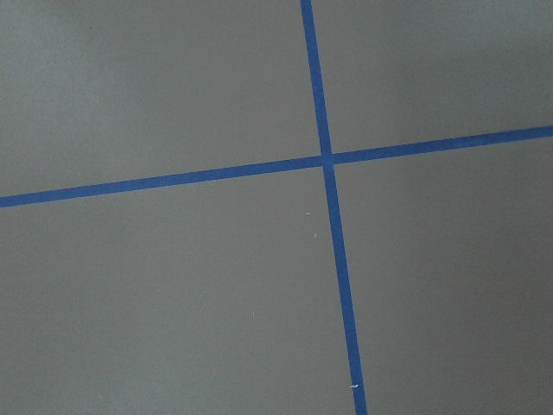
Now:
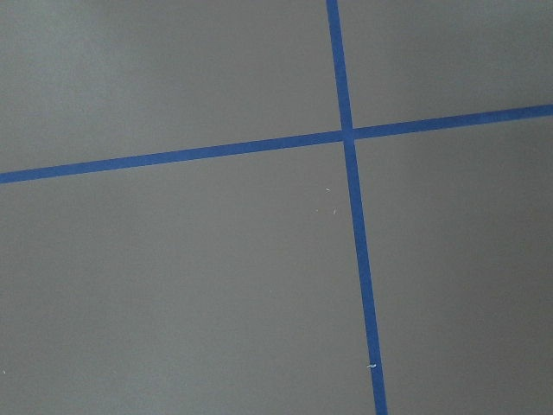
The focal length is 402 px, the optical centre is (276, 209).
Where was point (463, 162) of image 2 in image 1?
[439, 186]
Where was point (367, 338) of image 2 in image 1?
[349, 359]
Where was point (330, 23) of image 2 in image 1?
[309, 53]
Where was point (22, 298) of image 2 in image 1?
[8, 323]
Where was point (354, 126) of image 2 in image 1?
[333, 152]
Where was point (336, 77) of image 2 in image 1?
[315, 104]
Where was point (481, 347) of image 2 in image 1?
[459, 367]
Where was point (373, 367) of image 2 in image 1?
[355, 387]
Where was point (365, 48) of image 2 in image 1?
[343, 77]
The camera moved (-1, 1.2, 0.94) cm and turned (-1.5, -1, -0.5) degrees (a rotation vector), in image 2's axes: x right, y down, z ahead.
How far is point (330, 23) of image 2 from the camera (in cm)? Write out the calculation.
Same point in image 1: (309, 53)
Lens distortion: small
Corrected for the turn = (309, 53) rotated by (1.5, 1, 0.5) degrees = (318, 41)
Shift in y = 41 - 23 = 18 px
Pixels from centre = 41 - 209 = -168 px
Depth = (focal length * move down - pixels from centre * move ahead) / shift = (402 * 1.2 - (-168) * 0.94) / 18 = (482.4 - (-157.92)) / 18 = 640.32 / 18 = 35.6 cm
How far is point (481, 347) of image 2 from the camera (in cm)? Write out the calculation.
Same point in image 1: (459, 367)
Lens distortion: small
Corrected for the turn = (459, 367) rotated by (1.5, 1, 0.5) degrees = (464, 358)
Shift in x = 464 - 481 = -17 px
Pixels from centre = 464 - 276 = 188 px
Depth = (focal length * move right - pixels from centre * move ahead) / shift = (402 * (-1) - 188 * 0.94) / (-17) = (-402 - 176.72) / (-17) = -578.72 / (-17) = 34.0 cm
